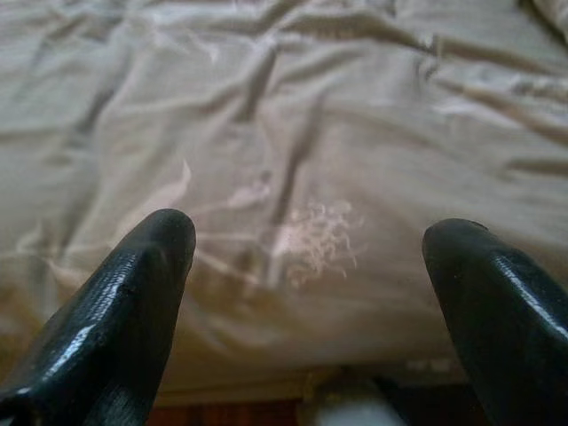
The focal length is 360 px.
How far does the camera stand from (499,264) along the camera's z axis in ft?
0.228

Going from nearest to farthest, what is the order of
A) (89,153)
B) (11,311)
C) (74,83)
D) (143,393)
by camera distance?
(143,393), (11,311), (89,153), (74,83)

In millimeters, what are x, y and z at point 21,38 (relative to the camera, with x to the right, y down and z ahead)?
(-243, -163, 330)

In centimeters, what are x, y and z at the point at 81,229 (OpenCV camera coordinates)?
(-13.3, 1.1, 23.4)

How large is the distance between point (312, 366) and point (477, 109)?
0.768 feet

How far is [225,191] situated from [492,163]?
19.1cm

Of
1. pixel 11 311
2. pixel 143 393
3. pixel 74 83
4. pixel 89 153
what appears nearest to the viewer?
pixel 143 393

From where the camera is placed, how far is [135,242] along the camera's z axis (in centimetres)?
7.7

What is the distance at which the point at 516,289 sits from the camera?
6.4 centimetres

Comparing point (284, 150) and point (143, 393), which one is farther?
point (284, 150)

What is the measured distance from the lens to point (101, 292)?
0.205ft

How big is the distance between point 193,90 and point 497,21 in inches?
12.11

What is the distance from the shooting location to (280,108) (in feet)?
0.932

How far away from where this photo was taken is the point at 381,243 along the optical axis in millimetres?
227

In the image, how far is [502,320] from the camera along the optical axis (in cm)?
6.8

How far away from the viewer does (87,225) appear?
0.770ft

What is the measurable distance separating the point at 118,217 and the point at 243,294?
9.9 centimetres

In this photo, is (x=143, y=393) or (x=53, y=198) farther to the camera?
(x=53, y=198)

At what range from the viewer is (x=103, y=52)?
320 millimetres

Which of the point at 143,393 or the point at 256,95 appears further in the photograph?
the point at 256,95

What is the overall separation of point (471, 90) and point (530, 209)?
0.379 feet

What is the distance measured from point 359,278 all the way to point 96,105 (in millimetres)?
246

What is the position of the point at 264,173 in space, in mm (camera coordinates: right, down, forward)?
(-13, -28, 253)
